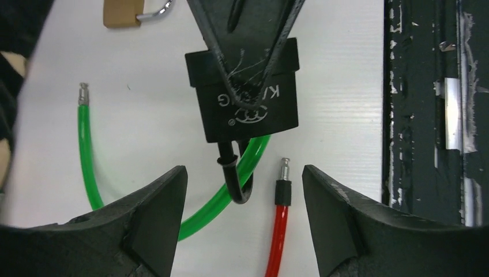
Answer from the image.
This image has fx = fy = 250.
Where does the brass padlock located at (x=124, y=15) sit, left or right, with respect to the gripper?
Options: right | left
left
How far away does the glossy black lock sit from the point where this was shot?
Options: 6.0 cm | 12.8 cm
12.8 cm
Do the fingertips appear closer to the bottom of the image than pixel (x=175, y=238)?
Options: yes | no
no
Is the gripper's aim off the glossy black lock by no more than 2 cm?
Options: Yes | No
No
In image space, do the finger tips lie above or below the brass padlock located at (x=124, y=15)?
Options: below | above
below
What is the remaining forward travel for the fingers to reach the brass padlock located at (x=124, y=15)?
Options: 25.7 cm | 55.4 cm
25.7 cm
